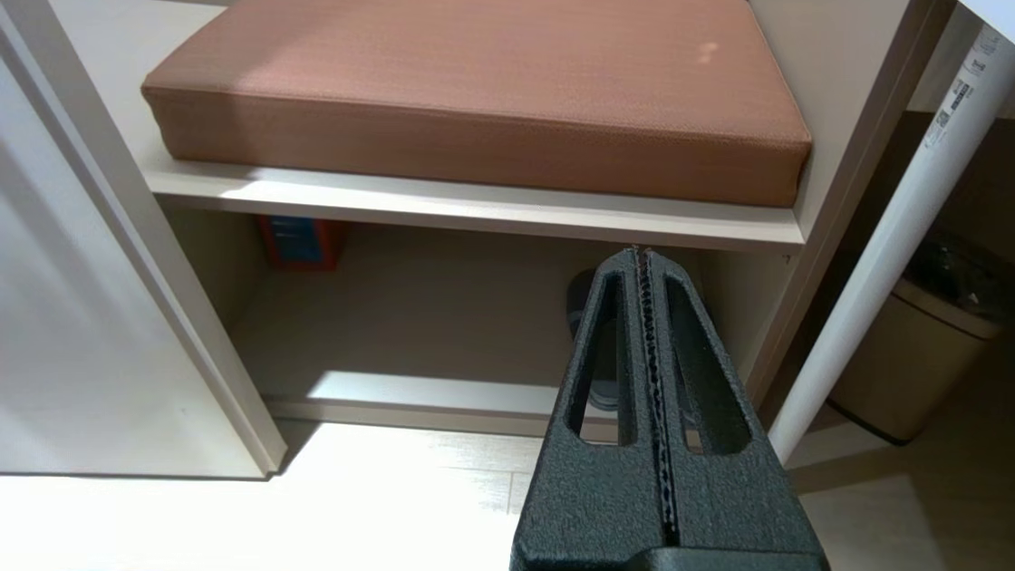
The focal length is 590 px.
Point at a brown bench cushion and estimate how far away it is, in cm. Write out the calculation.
Pixel: (594, 84)
Opposite edges: (175, 51), (792, 100)
Apparent size = sqrt((792 - 175)**2 + (100 - 51)**2) = 619 px
Actual size ~ 66.7 cm
Depth = focal length * actual size / apparent size = 590 * 66.7 / 619 = 63.6 cm
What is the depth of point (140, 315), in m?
0.588
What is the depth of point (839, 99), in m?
0.557
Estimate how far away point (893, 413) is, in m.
0.916
